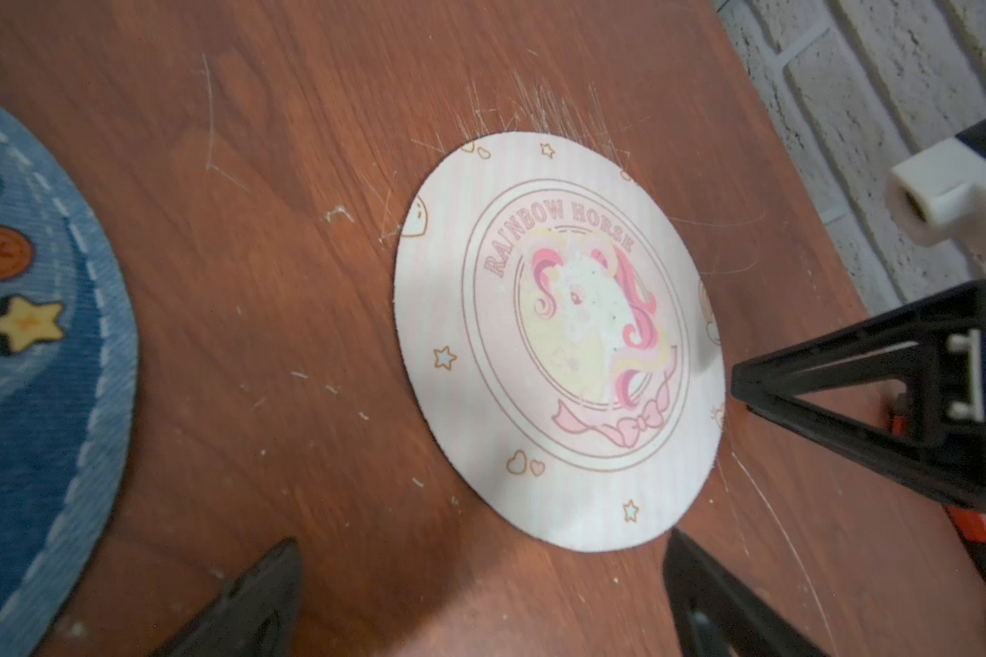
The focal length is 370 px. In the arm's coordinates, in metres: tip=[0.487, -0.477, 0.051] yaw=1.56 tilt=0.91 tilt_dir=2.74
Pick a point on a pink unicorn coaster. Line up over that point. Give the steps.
Pink unicorn coaster: pixel (554, 315)
Spot straight below the gripper: (449, 531)
Error right in the image ≈ 0.044 m
Error up in the image ≈ 0.075 m
Image right, in the arm's axes = (cos(yaw), sin(yaw)) = (cos(1.56), sin(1.56)) = (0.011, 1.000)
Image up, in the arm's axes = (-sin(yaw), cos(yaw)) = (-1.000, 0.011)
Move = error right · image right + error up · image up = 0.044 · (0.011, 1.000) + 0.075 · (-1.000, 0.011) = (-0.075, 0.045) m
Goal = tip + move = (0.487, -0.477) + (-0.075, 0.045) = (0.412, -0.432) m
Length of the move = √((-0.075)² + 0.045²) = 0.087 m
Lined up before the move (within 0.02 m)? 0.087 ≥ 0.02, so no
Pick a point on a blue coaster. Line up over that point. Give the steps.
Blue coaster: pixel (52, 345)
Spot straight below the gripper: (449, 531)
Error right in the image ≈ -0.103 m
Error up in the image ≈ 0.043 m
Image right, in the arm's axes = (cos(yaw), sin(yaw)) = (cos(1.56), sin(1.56)) = (0.011, 1.000)
Image up, in the arm's axes = (-sin(yaw), cos(yaw)) = (-1.000, 0.011)
Move = error right · image right + error up · image up = -0.103 · (0.011, 1.000) + 0.043 · (-1.000, 0.011) = (-0.044, -0.103) m
Goal = tip + move = (0.487, -0.477) + (-0.044, -0.103) = (0.443, -0.580) m
Length of the move = √((-0.044)² + (-0.103)²) = 0.112 m
Lined up before the move (within 0.02 m)? 0.112 ≥ 0.02, so no
